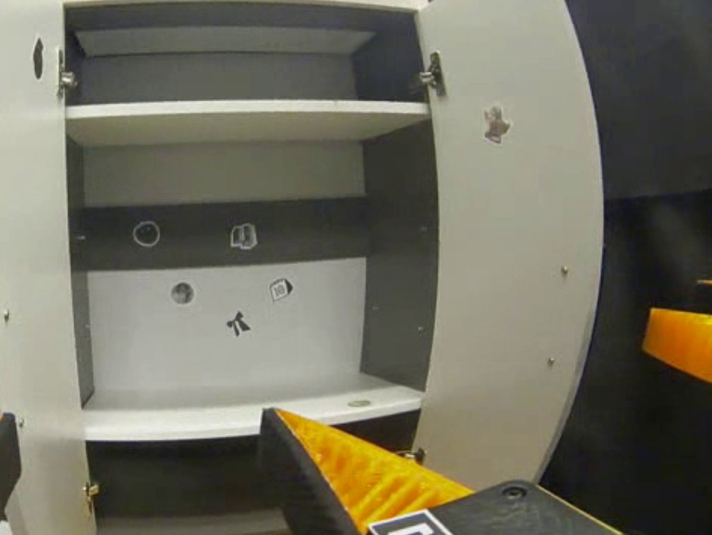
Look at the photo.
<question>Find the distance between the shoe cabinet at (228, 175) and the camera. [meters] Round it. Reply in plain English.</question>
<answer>The image puts the shoe cabinet at (228, 175) at a depth of 0.74 metres.</answer>
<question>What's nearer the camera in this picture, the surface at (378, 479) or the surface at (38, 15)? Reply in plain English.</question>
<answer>Of the surface at (38, 15) and the surface at (378, 479), the one nearer the lens is the surface at (378, 479).</answer>
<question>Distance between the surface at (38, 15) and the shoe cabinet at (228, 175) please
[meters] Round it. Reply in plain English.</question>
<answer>The surface at (38, 15) and the shoe cabinet at (228, 175) are 0.46 metres apart.</answer>
